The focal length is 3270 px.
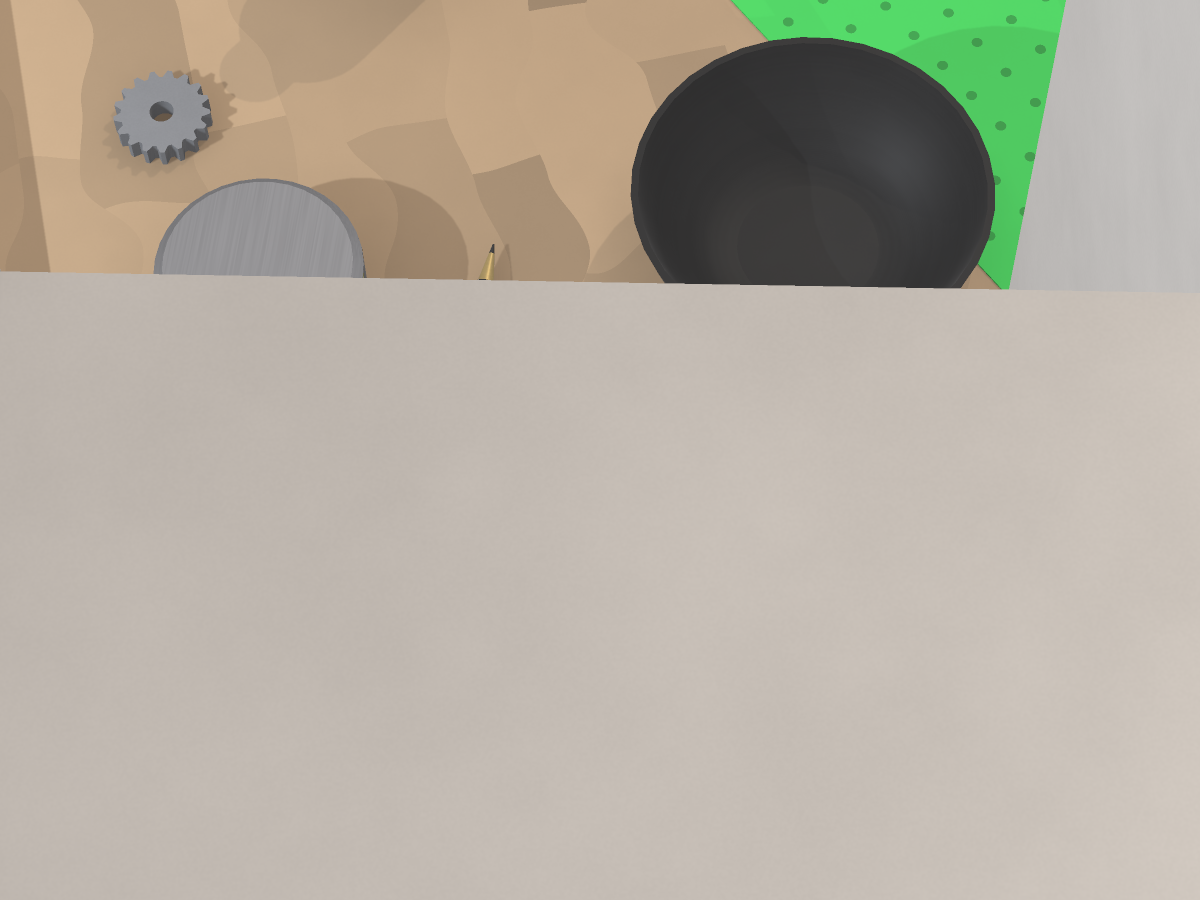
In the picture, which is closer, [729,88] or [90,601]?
[90,601]

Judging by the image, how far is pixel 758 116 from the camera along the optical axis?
4.470 ft

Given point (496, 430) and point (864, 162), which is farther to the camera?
point (864, 162)

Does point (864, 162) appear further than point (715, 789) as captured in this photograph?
Yes

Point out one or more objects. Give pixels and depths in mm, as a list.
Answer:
- bowl (813, 173): 1368 mm

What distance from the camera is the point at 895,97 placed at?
1350 mm

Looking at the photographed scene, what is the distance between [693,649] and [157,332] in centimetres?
12.4

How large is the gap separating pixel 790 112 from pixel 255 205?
0.23 metres

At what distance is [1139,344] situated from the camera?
635 millimetres

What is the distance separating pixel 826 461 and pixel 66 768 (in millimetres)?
154

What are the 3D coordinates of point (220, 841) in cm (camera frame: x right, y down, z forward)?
(-6.9, 7.1, 59.2)

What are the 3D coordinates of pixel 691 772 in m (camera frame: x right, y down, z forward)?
(0.017, 0.059, 0.597)

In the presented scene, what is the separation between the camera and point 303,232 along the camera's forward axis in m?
1.32

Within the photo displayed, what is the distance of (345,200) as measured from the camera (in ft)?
4.50

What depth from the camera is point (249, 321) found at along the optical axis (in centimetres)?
64.0

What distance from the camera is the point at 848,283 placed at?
52.96 inches

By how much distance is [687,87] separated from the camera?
4.383 feet

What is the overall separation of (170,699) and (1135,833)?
178 millimetres
